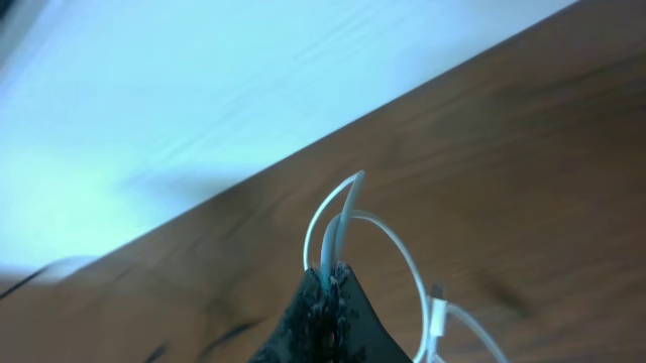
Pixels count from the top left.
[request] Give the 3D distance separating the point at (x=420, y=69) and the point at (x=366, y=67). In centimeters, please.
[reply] 7.7 cm.
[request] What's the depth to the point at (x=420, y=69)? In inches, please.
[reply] 17.6 in.
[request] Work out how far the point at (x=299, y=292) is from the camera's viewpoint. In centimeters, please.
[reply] 7.7 cm.
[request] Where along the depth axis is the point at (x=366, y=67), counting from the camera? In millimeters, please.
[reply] 433 mm.
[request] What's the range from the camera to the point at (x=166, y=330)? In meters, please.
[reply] 0.603 m.
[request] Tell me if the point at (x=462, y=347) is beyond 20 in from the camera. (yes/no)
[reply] No.
